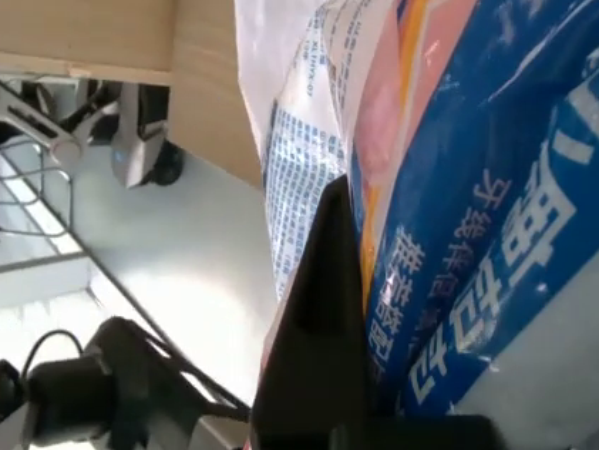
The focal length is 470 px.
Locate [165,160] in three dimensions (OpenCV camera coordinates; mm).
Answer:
(-541, -267, 1947)

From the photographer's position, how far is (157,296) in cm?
236.7

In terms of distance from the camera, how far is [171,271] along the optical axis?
2243 millimetres

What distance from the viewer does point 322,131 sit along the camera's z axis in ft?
0.405

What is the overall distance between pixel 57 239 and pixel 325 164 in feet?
10.877

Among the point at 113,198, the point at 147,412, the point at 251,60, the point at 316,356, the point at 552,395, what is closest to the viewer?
the point at 552,395

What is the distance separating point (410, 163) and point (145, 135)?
1.870 metres

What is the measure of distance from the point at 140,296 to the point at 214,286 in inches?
27.19

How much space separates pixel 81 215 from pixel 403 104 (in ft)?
10.337

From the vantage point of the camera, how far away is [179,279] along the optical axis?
2.198 meters

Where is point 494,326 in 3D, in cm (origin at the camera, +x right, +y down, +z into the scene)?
(2.6, 1.4, 6.0)

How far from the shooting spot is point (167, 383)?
18.89 inches

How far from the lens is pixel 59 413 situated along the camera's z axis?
18.71 inches

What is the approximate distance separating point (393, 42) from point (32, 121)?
189.8cm

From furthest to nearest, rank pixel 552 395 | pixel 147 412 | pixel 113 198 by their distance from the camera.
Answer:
1. pixel 113 198
2. pixel 147 412
3. pixel 552 395

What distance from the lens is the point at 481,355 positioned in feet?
0.204

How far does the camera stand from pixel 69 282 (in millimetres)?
2886

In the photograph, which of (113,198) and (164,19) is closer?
(164,19)

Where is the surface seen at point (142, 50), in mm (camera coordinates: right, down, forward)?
(-200, -225, 612)

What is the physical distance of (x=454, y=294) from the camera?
71mm

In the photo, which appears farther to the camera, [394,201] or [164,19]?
[164,19]

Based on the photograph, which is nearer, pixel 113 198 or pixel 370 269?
pixel 370 269

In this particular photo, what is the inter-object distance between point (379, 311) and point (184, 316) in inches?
87.62
